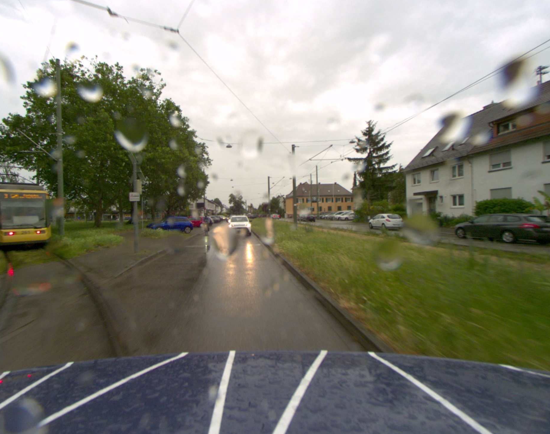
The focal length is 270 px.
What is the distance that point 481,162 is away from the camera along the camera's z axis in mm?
26373

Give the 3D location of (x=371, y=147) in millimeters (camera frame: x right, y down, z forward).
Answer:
(13666, -10265, 43097)

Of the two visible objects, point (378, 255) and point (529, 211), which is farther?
point (529, 211)

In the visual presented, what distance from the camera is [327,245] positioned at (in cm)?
1113

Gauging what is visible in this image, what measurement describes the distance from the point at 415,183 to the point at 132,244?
32634 millimetres

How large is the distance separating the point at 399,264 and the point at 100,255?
414 inches

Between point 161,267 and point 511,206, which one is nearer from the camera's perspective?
point 161,267

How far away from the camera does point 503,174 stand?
80.2ft

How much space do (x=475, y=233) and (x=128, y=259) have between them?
17.9m

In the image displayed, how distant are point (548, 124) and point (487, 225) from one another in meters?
11.5

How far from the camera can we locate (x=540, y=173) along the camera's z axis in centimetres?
2191

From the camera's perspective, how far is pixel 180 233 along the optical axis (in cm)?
2057

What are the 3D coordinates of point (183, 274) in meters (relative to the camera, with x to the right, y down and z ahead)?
(-2.69, 1.65, 7.48)

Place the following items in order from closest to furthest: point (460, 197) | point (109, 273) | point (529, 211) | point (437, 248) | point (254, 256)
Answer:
point (109, 273), point (254, 256), point (437, 248), point (529, 211), point (460, 197)

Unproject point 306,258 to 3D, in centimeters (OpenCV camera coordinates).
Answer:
(77, 116, 769)

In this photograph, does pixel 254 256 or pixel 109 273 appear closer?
pixel 109 273

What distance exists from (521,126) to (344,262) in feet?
79.9

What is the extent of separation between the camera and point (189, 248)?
13.2 metres

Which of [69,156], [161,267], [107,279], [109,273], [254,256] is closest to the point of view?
[107,279]

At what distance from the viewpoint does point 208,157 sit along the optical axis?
177 feet

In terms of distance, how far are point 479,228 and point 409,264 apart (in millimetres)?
12195

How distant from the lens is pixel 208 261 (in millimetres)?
9493

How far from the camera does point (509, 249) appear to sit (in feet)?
46.0
